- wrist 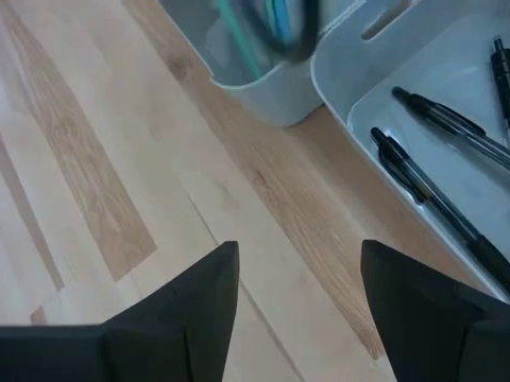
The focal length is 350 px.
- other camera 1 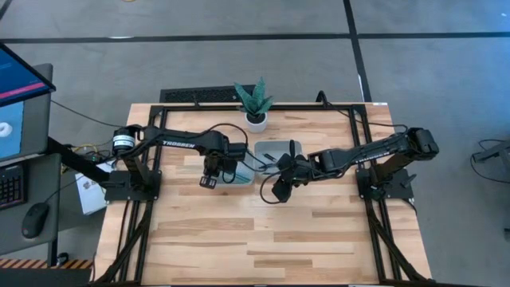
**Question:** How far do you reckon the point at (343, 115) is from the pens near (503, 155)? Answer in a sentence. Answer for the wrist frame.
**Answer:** From the point at (343, 115) to the pens near (503, 155) it is 3.7 inches.

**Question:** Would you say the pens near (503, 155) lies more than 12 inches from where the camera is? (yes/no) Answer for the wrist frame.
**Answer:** No

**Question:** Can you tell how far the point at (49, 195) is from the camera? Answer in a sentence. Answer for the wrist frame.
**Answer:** The point at (49, 195) lies at roughly 12.3 inches from the camera.

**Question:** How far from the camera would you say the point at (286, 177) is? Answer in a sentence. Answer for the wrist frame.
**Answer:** The camera is separated from the point at (286, 177) by 9.6 inches.

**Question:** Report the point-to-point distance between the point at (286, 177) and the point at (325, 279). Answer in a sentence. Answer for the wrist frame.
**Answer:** The Euclidean distance from the point at (286, 177) to the point at (325, 279) measures 2.9 inches.

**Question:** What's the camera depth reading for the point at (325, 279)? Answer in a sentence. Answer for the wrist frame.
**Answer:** The point at (325, 279) sits 8.7 inches from the camera.

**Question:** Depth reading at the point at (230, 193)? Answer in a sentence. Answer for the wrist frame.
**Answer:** Measured from the camera, the point at (230, 193) is 10.0 inches away.

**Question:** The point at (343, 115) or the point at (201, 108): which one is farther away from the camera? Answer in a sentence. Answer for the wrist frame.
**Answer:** Looking at the point at (343, 115) and the point at (201, 108), the one further back is the point at (201, 108).

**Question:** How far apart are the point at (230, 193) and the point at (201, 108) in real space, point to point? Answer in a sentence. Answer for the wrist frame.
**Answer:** The actual distance between the point at (230, 193) and the point at (201, 108) is close to 3.0 inches.

